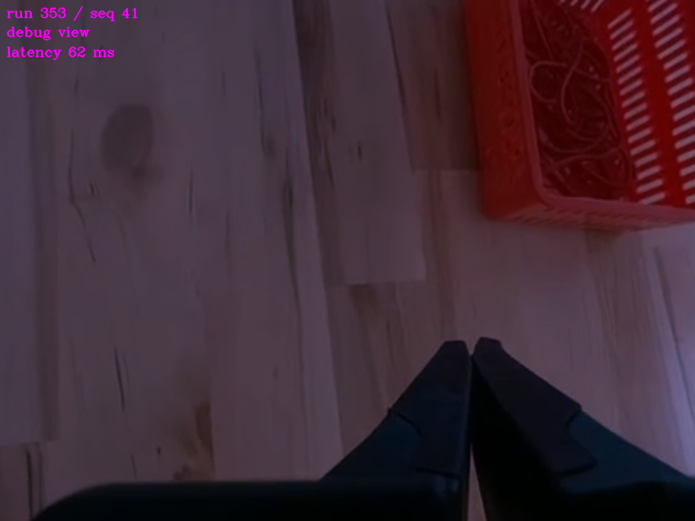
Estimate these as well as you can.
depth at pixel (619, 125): 27.4 centimetres.
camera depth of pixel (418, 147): 24.5 centimetres.
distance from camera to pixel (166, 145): 21.5 centimetres.
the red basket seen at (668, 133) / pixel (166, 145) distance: 22.7 centimetres.
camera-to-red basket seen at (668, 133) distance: 25.2 centimetres.
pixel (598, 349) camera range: 24.4 centimetres.
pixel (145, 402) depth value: 19.0 centimetres.
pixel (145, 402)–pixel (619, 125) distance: 25.3 centimetres.
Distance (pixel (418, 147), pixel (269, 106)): 6.5 centimetres.
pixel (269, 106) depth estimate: 23.0 centimetres.
